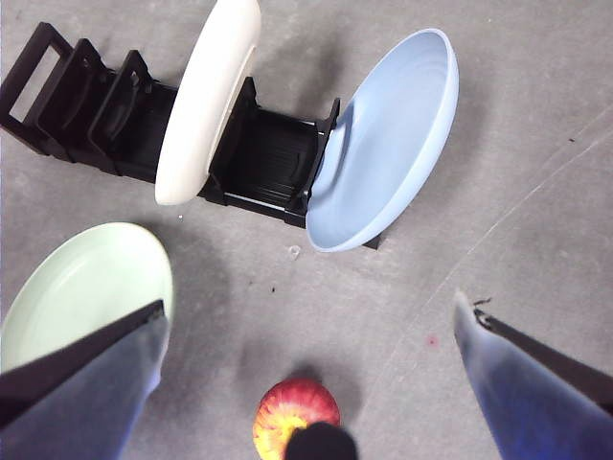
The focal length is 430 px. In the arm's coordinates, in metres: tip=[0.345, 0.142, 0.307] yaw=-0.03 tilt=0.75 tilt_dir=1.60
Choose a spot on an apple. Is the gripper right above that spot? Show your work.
Apple: pixel (297, 411)
Going straight down, the gripper lands at: (325, 369)
Error right in the image ≈ -0.021 m
Error up in the image ≈ -0.035 m
Image right, in the arm's axes = (cos(yaw), sin(yaw)) = (cos(-0.03), sin(-0.03)) = (1.000, -0.030)
Image up, in the arm's axes = (-sin(yaw), cos(yaw)) = (0.030, 1.000)
Move = error right * image right + error up * image up = -0.021 * (1.000, -0.030) + (-0.035) * (0.030, 1.000) = (-0.022, -0.034) m
Goal = tip + move = (0.345, 0.142) + (-0.022, -0.034) = (0.323, 0.108) m
Length of the move = sqrt((-0.022)^2 + (-0.034)^2) = 0.040 m
Lined up (within 0.02 m)? 0.040 >= 0.02, so no
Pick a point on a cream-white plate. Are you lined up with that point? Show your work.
Cream-white plate: pixel (211, 97)
Going straight down, the gripper lands at: (325, 369)
Error right in the image ≈ -0.077 m
Error up in the image ≈ 0.168 m
Image right, in the arm's axes = (cos(yaw), sin(yaw)) = (cos(-0.03), sin(-0.03)) = (1.000, -0.030)
Image up, in the arm's axes = (-sin(yaw), cos(yaw)) = (0.030, 1.000)
Move = error right * image right + error up * image up = -0.077 * (1.000, -0.030) + 0.168 * (0.030, 1.000) = (-0.072, 0.170) m
Goal = tip + move = (0.345, 0.142) + (-0.072, 0.170) = (0.273, 0.312) m
Length of the move = sqrt((-0.072)^2 + 0.170^2) = 0.185 m
Lined up (within 0.02 m)? 0.185 >= 0.02, so no
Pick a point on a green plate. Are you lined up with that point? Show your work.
Green plate: pixel (86, 279)
Going straight down, the gripper lands at: (325, 369)
Error right in the image ≈ -0.242 m
Error up in the image ≈ 0.085 m
Image right, in the arm's axes = (cos(yaw), sin(yaw)) = (cos(-0.03), sin(-0.03)) = (1.000, -0.030)
Image up, in the arm's axes = (-sin(yaw), cos(yaw)) = (0.030, 1.000)
Move = error right * image right + error up * image up = -0.242 * (1.000, -0.030) + 0.085 * (0.030, 1.000) = (-0.239, 0.092) m
Goal = tip + move = (0.345, 0.142) + (-0.239, 0.092) = (0.106, 0.234) m
Length of the move = sqrt((-0.239)^2 + 0.092^2) = 0.256 m
Lined up (within 0.02 m)? 0.256 >= 0.02, so no
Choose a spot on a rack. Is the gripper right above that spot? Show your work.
Rack: pixel (268, 162)
Going straight down, the gripper lands at: (325, 369)
Error right in the image ≈ -0.061 m
Error up in the image ≈ 0.209 m
Image right, in the arm's axes = (cos(yaw), sin(yaw)) = (cos(-0.03), sin(-0.03)) = (1.000, -0.030)
Image up, in the arm's axes = (-sin(yaw), cos(yaw)) = (0.030, 1.000)
Move = error right * image right + error up * image up = -0.061 * (1.000, -0.030) + 0.209 * (0.030, 1.000) = (-0.055, 0.211) m
Goal = tip + move = (0.345, 0.142) + (-0.055, 0.211) = (0.290, 0.353) m
Length of the move = sqrt((-0.055)^2 + 0.211^2) = 0.218 m
Lined up (within 0.02 m)? 0.218 >= 0.02, so no
